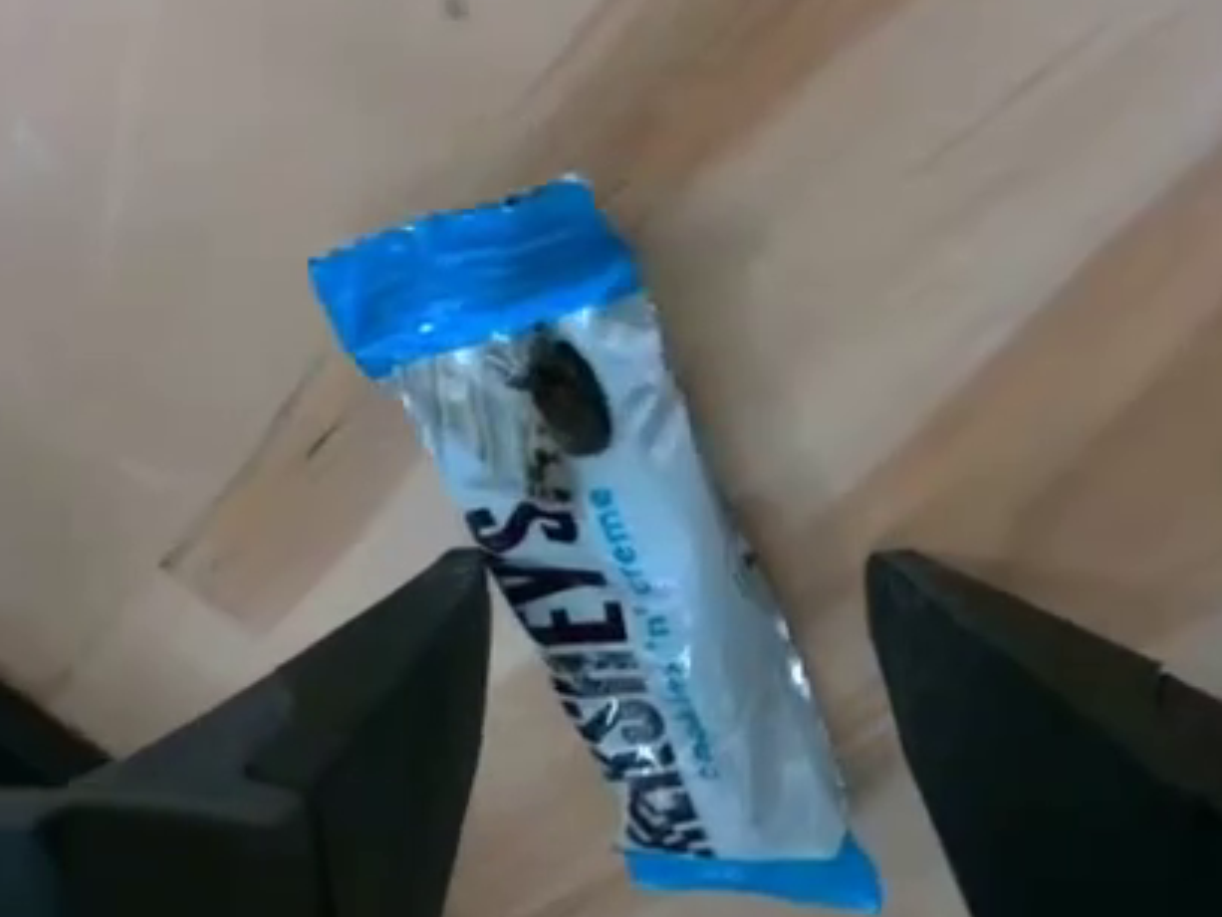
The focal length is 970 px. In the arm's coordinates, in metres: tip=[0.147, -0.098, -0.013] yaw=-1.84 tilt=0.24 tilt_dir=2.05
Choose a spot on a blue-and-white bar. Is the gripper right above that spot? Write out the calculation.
Blue-and-white bar: at (602, 569)
Spot straight below the gripper: (692, 589)
Offset right in the image ≈ -0.008 m
Offset up in the image ≈ 0.011 m
Image right, in the arm's axes = (cos(yaw), sin(yaw)) = (cos(-1.84), sin(-1.84)) = (-0.266, -0.964)
Image up, in the arm's axes = (-sin(yaw), cos(yaw)) = (0.964, -0.266)
Move = offset right * image right + offset up * image up = -0.008 * (-0.266, -0.964) + 0.011 * (0.964, -0.266) = (0.013, 0.005) m
Target = tip + move = (0.147, -0.098) + (0.013, 0.005) = (0.160, -0.093) m
Length of the move = sqrt(0.013^2 + 0.005^2) = 0.014 m
Lined up (within 0.02 m)? 0.014 < 0.02, so yes
